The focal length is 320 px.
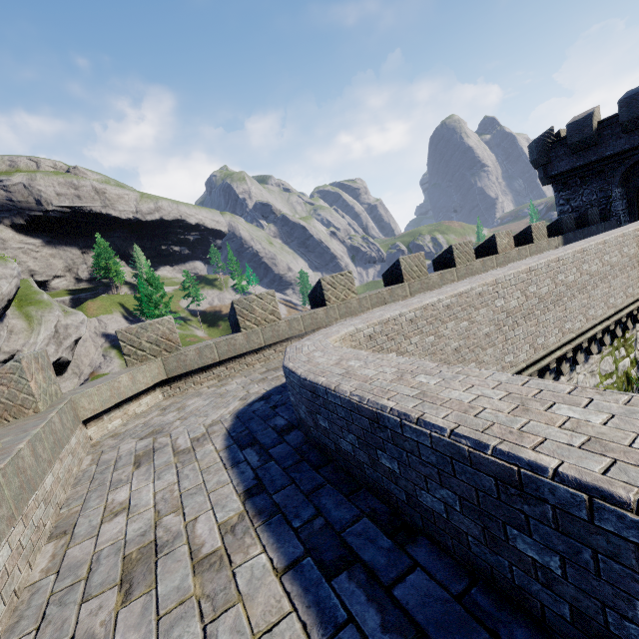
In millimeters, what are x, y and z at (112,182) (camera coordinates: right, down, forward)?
(-50132, -33220, 77312)

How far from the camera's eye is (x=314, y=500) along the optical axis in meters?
3.15

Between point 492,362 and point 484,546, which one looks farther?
point 492,362

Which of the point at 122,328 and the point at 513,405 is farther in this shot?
the point at 122,328

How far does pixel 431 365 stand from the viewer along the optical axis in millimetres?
3090

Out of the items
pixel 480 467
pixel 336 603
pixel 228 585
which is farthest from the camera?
pixel 228 585

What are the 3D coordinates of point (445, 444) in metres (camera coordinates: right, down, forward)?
(0.78, 0.77, 1.96)

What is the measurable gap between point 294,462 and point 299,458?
0.08 meters

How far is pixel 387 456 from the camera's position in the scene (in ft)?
8.52

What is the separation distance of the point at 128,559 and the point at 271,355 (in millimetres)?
6678

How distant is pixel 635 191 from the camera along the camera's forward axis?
19875 millimetres

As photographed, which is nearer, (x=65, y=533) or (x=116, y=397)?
(x=65, y=533)

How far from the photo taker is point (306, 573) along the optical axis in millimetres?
2389

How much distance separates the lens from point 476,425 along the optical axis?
1.93m

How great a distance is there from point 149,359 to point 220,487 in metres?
5.67

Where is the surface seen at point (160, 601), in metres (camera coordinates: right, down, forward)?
(-1.23, 2.17, 2.46)

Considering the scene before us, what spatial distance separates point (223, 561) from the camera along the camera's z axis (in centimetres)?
272

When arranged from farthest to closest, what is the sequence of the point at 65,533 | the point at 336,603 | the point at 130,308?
the point at 130,308 → the point at 65,533 → the point at 336,603

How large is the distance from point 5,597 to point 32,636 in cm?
50

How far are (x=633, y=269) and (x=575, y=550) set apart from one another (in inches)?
591

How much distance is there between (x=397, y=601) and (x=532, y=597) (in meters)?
0.80

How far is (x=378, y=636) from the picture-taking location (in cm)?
188

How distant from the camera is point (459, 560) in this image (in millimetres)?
2164
